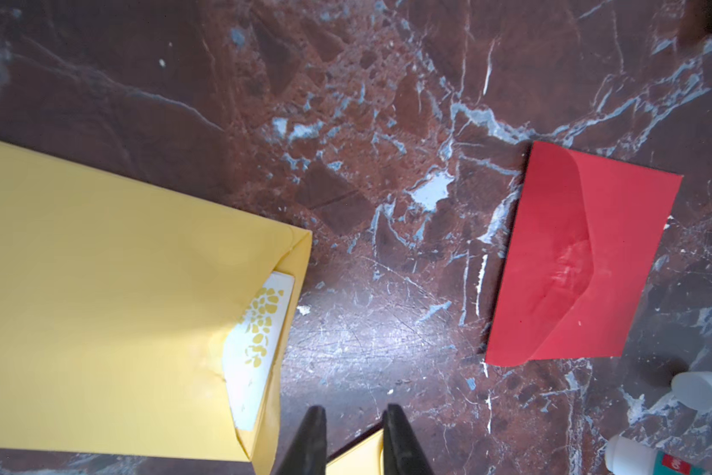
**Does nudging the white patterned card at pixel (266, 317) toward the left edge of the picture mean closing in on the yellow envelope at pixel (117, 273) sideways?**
Yes.

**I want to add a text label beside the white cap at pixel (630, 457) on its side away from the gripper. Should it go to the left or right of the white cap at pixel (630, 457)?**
Right.

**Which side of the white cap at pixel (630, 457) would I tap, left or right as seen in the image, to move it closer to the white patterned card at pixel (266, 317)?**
Right.

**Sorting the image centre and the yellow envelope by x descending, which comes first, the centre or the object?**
The centre.

